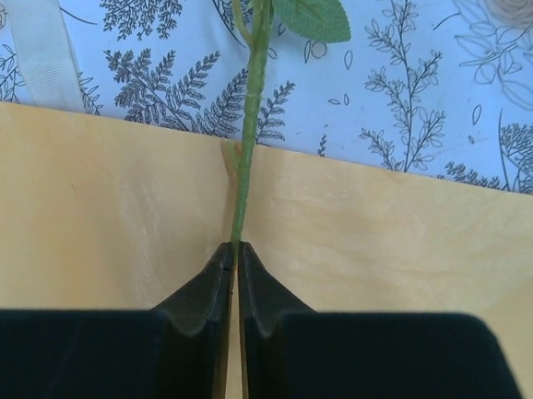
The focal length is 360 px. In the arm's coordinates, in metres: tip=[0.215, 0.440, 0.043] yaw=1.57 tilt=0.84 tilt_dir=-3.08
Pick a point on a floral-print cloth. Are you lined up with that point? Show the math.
Floral-print cloth: at (427, 92)
Going straight down, the gripper lands at: (239, 243)
Offset right in the picture ≈ 0.086 m
Offset up in the picture ≈ 0.069 m
Picture right, in the arm's axes = (cos(yaw), sin(yaw)) = (cos(1.57), sin(1.57)) = (0.001, 1.000)
Picture up, in the arm's axes = (-sin(yaw), cos(yaw)) = (-1.000, 0.001)
Move = offset right × picture right + offset up × picture up = 0.086 × (0.001, 1.000) + 0.069 × (-1.000, 0.001) = (-0.069, 0.086) m
Goal = tip + move = (0.215, 0.440) + (-0.069, 0.086) = (0.146, 0.526) m
Distance to move = √((-0.069)² + 0.086²) = 0.110 m
Lined up (within 0.02 m)? 0.110 ≥ 0.02, so no
